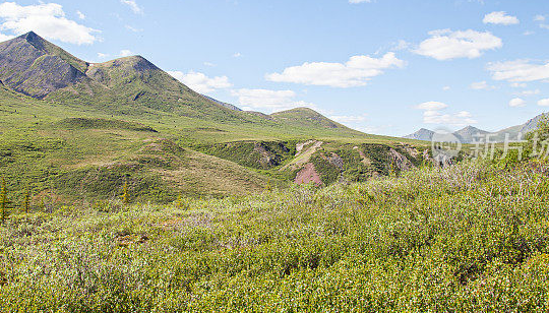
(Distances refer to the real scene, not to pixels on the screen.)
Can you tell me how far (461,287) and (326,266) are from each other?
8284mm

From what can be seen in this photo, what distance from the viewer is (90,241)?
2604 centimetres

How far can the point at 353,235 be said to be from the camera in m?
23.9

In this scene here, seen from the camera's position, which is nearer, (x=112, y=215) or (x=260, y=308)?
(x=260, y=308)

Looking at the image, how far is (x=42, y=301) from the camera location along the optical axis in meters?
14.5

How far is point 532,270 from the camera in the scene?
15.0 metres

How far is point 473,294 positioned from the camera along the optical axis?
42.9 ft

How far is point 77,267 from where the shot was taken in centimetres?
1868

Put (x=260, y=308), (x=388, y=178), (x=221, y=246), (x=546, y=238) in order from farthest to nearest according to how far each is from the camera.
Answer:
1. (x=388, y=178)
2. (x=221, y=246)
3. (x=546, y=238)
4. (x=260, y=308)

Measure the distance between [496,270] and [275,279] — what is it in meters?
10.7

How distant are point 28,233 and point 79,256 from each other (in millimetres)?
21991

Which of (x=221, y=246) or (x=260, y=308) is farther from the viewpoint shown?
(x=221, y=246)

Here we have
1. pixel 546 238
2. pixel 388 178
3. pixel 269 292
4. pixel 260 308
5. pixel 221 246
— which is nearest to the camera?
pixel 260 308

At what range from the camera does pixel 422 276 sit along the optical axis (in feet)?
51.3

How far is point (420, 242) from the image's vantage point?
22130mm

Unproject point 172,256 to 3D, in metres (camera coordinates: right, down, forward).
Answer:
(-7.38, 7.15, 23.02)

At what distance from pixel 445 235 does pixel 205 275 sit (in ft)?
49.7

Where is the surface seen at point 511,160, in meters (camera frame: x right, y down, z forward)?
(35.28, 0.53, 52.22)

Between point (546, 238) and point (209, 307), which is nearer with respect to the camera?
point (209, 307)

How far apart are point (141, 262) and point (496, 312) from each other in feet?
60.4

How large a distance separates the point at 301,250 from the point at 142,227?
1986cm

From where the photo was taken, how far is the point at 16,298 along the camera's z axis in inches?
559

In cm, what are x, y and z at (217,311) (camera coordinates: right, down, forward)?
(-240, 628, 1330)
